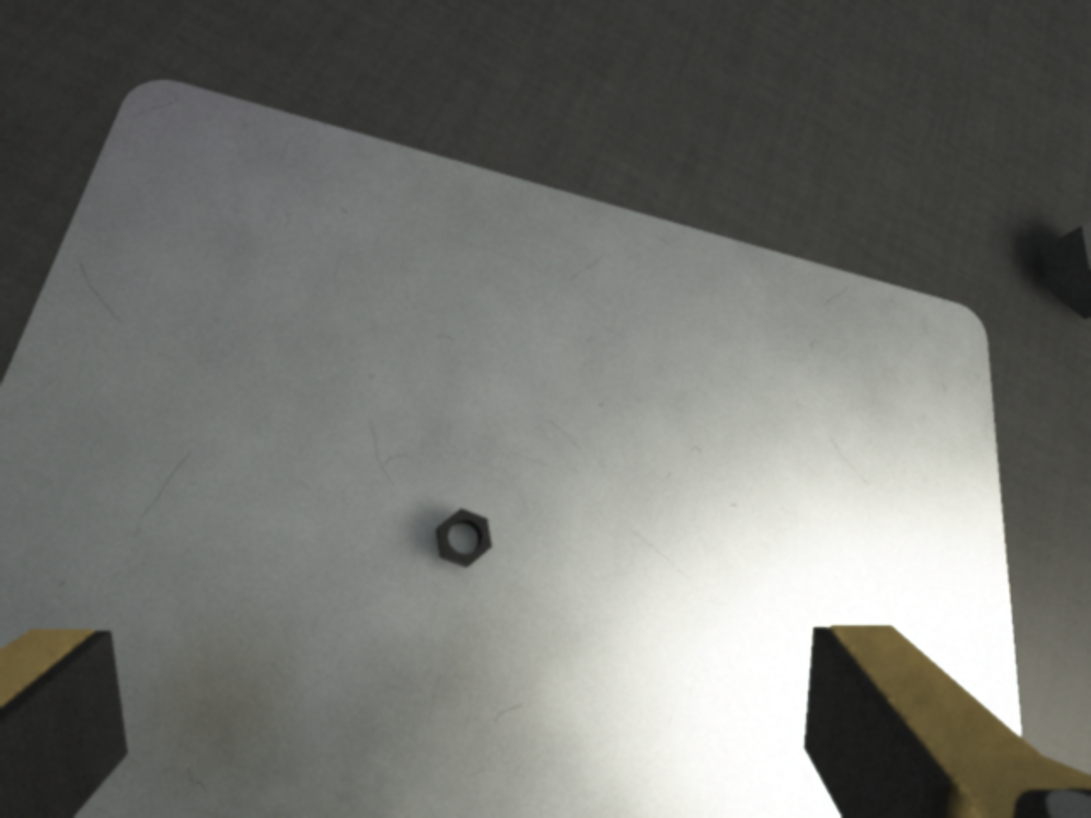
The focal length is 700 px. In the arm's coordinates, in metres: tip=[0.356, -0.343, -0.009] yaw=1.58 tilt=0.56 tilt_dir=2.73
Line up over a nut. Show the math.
Nut: pixel (479, 529)
Spot straight below the gripper: (410, 663)
Gap right in the image: about 0.015 m
Gap up in the image: about 0.033 m
Image right, in the arm's axes = (cos(yaw), sin(yaw)) = (cos(1.58), sin(1.58)) = (-0.009, 1.000)
Image up, in the arm's axes = (-sin(yaw), cos(yaw)) = (-1.000, -0.009)
Move = gap right * image right + gap up * image up = 0.015 * (-0.009, 1.000) + 0.033 * (-1.000, -0.009) = (-0.033, 0.015) m
New position = tip + move = (0.356, -0.343) + (-0.033, 0.015) = (0.323, -0.328) m
Distance to move = sqrt((-0.033)^2 + 0.015^2) = 0.036 m
Lined up before the move (within 0.02 m)? 0.036 >= 0.02, so no
